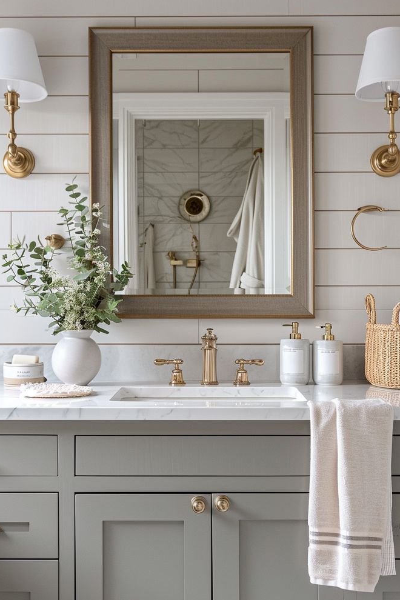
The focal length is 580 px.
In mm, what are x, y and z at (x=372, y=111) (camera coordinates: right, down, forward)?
(576, -630, 1944)

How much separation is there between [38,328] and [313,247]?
96 centimetres

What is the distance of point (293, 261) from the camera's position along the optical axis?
6.35 ft

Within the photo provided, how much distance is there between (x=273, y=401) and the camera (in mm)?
1713

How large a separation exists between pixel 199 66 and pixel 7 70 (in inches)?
24.0

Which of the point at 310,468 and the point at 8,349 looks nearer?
the point at 310,468

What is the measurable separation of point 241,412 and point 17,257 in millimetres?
1012

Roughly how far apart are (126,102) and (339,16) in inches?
30.2

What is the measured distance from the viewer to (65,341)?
1740mm

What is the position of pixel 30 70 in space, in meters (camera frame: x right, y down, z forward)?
(-0.53, -0.72, 1.83)

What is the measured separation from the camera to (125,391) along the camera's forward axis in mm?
1762

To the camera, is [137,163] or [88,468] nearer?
[88,468]

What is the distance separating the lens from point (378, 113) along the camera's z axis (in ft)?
6.38

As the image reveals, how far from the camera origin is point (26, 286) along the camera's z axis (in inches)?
74.4

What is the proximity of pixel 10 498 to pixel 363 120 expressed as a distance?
1.57m

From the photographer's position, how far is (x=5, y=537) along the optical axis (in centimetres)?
142

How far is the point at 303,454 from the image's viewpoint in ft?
4.61

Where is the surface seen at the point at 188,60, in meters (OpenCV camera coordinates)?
(-0.04, -0.80, 1.95)

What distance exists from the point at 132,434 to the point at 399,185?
3.98 feet

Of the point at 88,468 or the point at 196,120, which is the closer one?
the point at 88,468

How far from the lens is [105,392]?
1.67 meters
